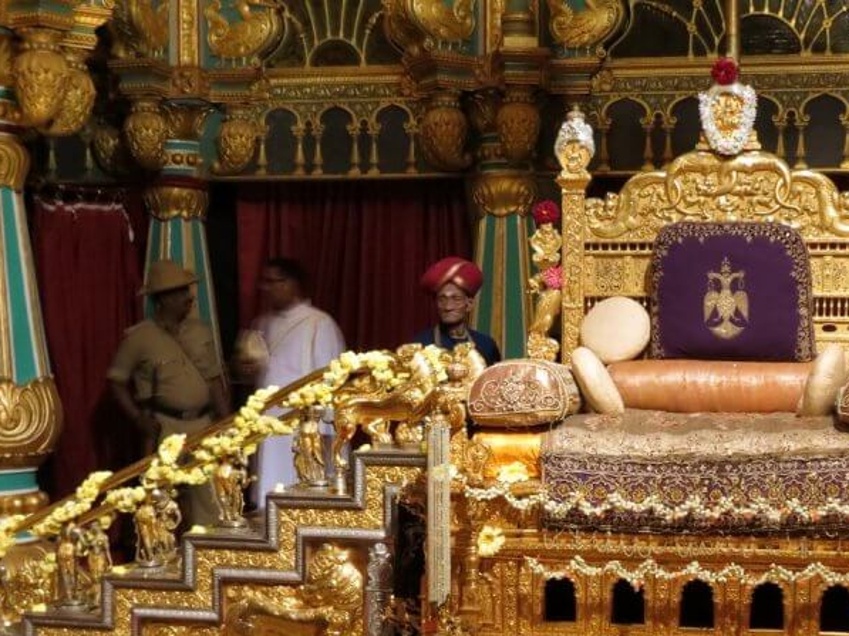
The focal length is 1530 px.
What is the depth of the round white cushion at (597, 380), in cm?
575.0
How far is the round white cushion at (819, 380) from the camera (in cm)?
561.7
